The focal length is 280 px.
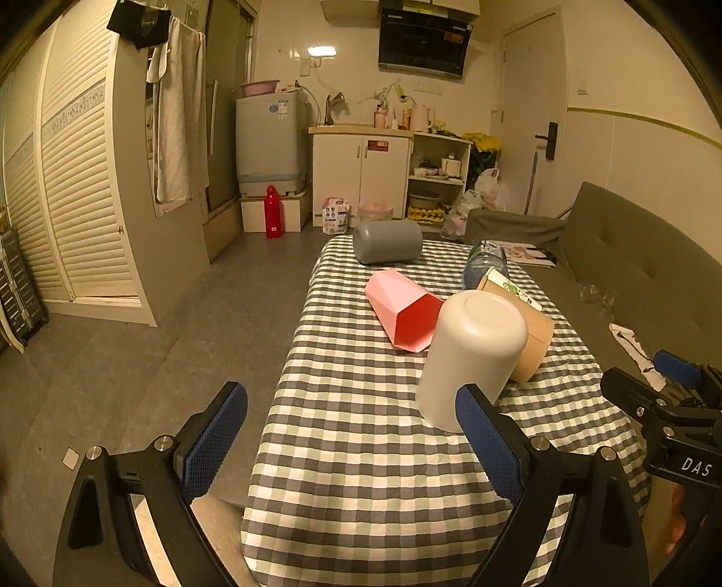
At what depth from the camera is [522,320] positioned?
166 millimetres

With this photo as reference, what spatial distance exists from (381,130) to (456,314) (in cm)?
196.0

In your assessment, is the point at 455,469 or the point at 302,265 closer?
the point at 455,469

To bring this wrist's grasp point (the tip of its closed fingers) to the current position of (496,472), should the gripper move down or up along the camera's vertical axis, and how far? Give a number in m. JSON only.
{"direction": "down", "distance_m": 0.017}

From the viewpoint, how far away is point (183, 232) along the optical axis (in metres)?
1.202

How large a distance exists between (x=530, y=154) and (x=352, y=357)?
199.8 cm

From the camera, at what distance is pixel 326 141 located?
1716 millimetres

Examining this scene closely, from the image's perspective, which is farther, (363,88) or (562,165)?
(363,88)

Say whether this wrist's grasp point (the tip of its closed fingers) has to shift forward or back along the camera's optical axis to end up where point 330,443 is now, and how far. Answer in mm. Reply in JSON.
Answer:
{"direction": "forward", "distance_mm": 63}

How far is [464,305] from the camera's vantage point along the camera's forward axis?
176 millimetres

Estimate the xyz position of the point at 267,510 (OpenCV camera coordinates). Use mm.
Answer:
(-55, 134, 144)

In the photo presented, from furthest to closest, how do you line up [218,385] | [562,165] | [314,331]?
[562,165]
[218,385]
[314,331]

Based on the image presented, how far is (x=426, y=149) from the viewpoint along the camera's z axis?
1.915 m

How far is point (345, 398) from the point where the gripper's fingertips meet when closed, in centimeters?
10.9

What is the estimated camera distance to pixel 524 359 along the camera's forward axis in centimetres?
20.9

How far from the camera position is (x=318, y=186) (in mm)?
1916

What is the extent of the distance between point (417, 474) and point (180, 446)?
166 mm

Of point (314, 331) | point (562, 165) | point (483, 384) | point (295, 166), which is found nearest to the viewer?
point (483, 384)

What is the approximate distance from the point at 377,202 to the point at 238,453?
181.5cm

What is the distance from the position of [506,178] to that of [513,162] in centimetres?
16.4

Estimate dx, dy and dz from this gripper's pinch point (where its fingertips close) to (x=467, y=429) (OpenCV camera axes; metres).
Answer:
(0.046, 0.012, -0.036)

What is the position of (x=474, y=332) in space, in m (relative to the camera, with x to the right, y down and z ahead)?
(0.077, 0.014, 0.159)

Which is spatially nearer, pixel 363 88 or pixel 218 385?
pixel 218 385

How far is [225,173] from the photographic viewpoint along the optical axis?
1.631 metres

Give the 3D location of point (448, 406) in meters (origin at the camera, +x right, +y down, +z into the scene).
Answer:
(0.073, 0.073, 0.189)

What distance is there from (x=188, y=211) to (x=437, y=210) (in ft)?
5.875

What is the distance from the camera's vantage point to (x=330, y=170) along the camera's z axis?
184.0 cm
